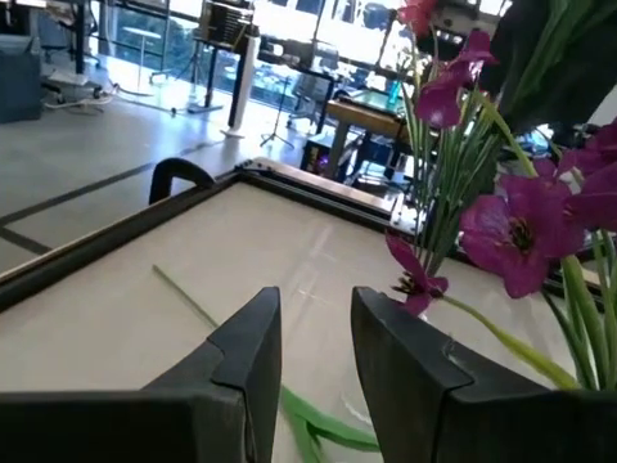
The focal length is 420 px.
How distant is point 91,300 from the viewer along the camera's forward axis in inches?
15.14

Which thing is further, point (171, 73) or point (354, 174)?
point (171, 73)

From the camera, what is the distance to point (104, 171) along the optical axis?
255.9cm

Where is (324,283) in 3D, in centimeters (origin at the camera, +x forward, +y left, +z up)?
(52.9, -1.9, -6.6)

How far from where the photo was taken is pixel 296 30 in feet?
11.229

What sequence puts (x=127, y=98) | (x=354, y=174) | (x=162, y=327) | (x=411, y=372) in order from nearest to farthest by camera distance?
1. (x=411, y=372)
2. (x=162, y=327)
3. (x=354, y=174)
4. (x=127, y=98)

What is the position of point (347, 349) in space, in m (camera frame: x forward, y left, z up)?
(0.429, -0.039, -0.121)

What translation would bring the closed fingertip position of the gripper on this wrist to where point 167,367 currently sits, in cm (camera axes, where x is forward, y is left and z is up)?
(23.2, 12.1, -9.4)

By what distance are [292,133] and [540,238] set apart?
3847 millimetres

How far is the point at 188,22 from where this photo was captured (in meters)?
3.996

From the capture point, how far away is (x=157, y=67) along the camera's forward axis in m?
4.315

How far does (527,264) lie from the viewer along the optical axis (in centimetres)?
13.3

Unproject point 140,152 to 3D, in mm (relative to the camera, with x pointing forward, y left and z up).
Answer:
(2993, 1242, 584)

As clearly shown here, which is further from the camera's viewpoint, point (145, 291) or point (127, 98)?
point (127, 98)

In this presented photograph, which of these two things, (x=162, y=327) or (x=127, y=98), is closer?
(x=162, y=327)

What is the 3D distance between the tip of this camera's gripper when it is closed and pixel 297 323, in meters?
0.343

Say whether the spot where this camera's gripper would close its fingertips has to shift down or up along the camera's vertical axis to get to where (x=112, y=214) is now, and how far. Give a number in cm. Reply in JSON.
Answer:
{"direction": "up", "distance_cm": 11.3}

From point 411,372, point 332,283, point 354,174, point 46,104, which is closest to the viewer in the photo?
point 411,372

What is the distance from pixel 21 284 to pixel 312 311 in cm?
29.1

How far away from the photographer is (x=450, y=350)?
0.072 metres

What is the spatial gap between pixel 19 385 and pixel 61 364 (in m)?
0.031

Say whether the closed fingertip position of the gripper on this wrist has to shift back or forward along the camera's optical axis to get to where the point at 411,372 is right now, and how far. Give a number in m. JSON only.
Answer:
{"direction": "back", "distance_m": 0.040}

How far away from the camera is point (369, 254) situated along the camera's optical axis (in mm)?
641

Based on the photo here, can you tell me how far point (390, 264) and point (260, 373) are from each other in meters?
0.575

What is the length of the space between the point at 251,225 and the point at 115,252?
20.8cm

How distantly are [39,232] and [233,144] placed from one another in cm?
210.3

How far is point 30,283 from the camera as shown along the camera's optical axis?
36.5cm
